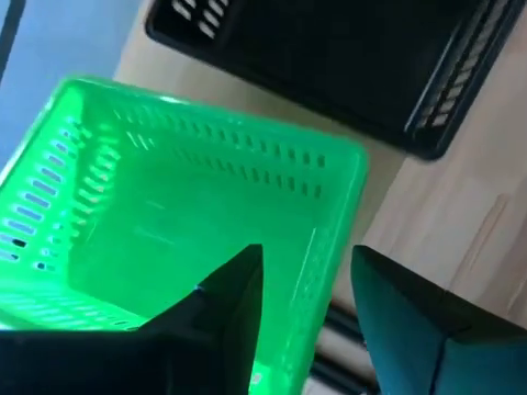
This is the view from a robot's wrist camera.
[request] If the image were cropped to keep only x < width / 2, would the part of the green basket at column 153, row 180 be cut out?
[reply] no
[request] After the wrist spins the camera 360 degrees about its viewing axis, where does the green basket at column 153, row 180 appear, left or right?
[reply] left
